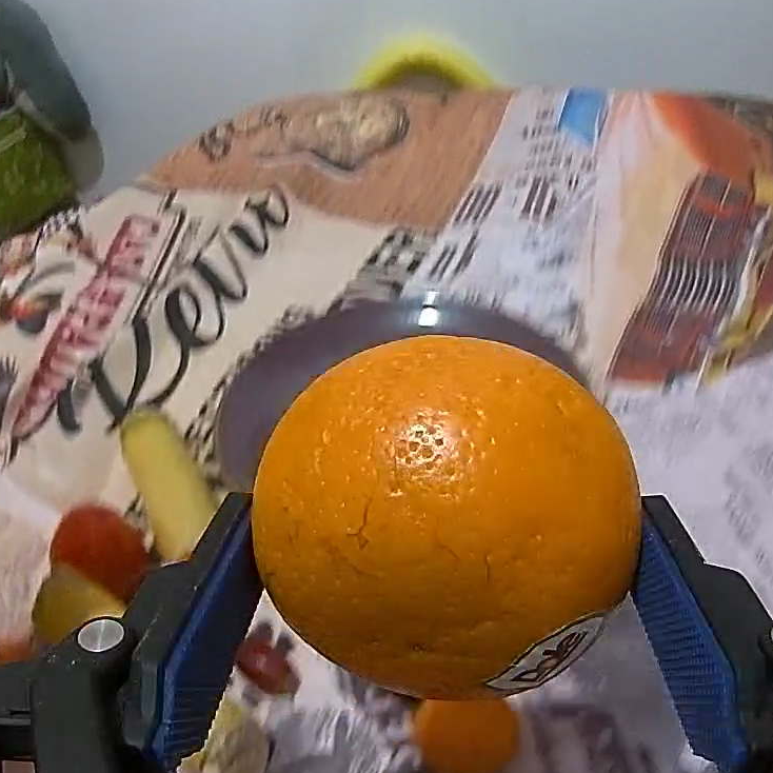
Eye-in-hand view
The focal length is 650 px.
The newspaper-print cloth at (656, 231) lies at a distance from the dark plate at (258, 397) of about 299 mm.
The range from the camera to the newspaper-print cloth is 452 mm.
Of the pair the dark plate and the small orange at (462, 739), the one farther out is the dark plate.
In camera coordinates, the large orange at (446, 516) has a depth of 86 mm.
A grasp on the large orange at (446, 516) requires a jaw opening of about 61 mm.
